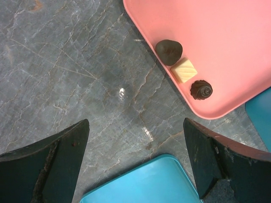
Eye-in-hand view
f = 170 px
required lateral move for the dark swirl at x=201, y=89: right
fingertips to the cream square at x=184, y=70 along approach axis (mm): 88
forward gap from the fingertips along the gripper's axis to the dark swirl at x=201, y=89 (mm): 73
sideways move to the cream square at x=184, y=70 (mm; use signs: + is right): 62
